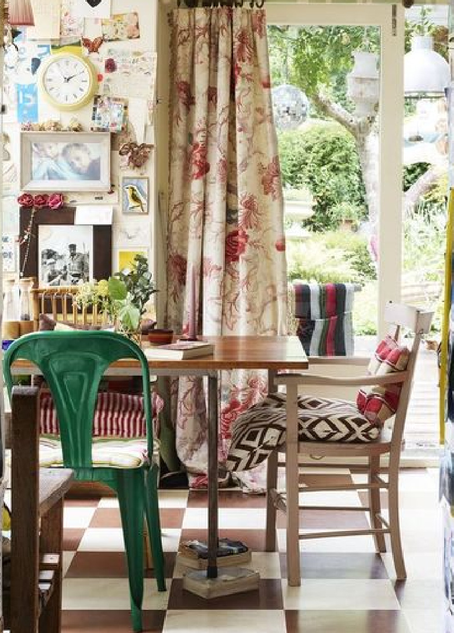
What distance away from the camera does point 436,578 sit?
3.79 m

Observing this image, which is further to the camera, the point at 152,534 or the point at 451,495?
the point at 152,534

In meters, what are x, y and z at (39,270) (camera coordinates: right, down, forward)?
(-0.84, -0.20, 5.02)

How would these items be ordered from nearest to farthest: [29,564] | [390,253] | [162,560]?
[29,564] < [162,560] < [390,253]

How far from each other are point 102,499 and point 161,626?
1.54 meters

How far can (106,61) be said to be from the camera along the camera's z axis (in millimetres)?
4935

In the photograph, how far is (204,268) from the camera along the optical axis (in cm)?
510

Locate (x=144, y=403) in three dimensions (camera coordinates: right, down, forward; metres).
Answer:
(-0.26, 0.27, 3.52)

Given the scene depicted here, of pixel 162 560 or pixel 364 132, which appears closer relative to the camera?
pixel 162 560

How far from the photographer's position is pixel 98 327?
452 cm

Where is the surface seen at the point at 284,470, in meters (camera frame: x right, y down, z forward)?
(0.28, 0.74, 5.39)

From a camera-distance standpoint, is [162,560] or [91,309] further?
[91,309]

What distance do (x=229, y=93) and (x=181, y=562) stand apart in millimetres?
2237

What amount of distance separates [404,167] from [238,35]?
1.04 meters

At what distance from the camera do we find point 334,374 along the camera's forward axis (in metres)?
5.39

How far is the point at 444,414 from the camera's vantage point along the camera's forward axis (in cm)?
247

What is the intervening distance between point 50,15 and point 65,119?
1.50 feet

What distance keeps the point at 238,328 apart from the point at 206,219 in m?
0.52

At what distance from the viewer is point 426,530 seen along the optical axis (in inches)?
172

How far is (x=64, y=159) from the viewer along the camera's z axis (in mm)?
4955

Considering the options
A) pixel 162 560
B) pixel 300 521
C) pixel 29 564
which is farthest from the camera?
pixel 300 521

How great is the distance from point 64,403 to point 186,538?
1.10 metres

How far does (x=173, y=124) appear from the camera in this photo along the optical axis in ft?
16.8
